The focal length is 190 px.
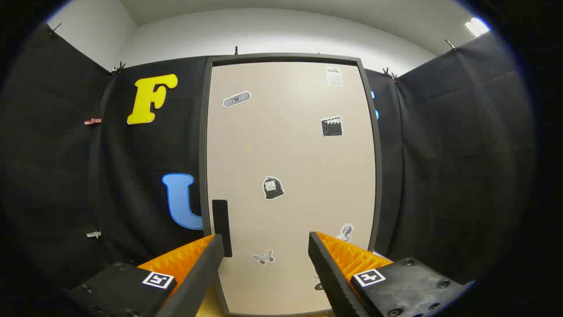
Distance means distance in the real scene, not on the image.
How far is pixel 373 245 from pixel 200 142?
18.40 inches

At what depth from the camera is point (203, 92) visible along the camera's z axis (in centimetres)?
37.0

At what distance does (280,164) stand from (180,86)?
81.1cm

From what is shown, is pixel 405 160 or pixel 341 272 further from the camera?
pixel 405 160

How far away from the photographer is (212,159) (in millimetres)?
356

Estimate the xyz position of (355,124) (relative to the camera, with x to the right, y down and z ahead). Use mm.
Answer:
(158, -82, 372)

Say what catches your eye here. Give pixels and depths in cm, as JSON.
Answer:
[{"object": "shoe cabinet door", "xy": [290, 182], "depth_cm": 35.9}]

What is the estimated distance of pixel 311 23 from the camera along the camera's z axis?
1037mm

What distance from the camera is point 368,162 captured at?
1.201 ft

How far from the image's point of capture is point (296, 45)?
3.276ft

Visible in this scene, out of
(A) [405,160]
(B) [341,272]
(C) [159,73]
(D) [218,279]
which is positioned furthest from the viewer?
(A) [405,160]

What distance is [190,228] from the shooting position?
0.75 meters

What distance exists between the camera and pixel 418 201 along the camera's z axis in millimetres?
817

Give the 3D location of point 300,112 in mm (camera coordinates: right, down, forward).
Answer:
(40, -107, 371)

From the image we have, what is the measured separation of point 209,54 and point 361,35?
1196 millimetres

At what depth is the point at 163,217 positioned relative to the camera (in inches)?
29.11

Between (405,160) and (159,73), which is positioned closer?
(159,73)

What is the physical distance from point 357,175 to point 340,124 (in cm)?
12.5
